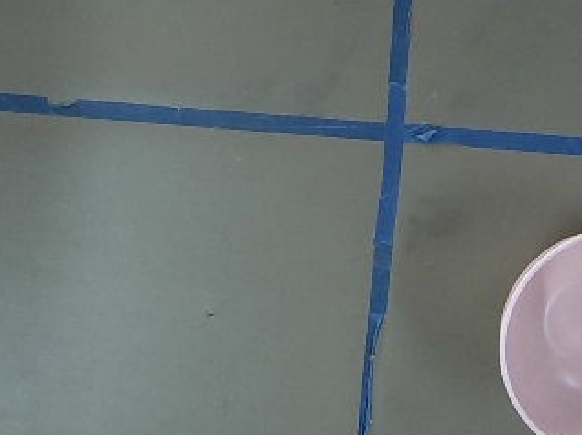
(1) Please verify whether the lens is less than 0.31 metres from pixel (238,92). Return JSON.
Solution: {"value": false}
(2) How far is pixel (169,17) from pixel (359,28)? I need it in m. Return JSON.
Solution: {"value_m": 0.102}
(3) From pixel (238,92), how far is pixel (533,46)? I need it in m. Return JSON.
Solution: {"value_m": 0.160}
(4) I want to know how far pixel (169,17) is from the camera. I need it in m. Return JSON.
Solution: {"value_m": 0.453}
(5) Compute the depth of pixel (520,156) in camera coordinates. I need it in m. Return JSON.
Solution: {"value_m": 0.451}
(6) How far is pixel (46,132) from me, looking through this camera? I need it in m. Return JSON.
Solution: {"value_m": 0.465}
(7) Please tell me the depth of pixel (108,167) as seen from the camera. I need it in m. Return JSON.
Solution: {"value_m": 0.466}
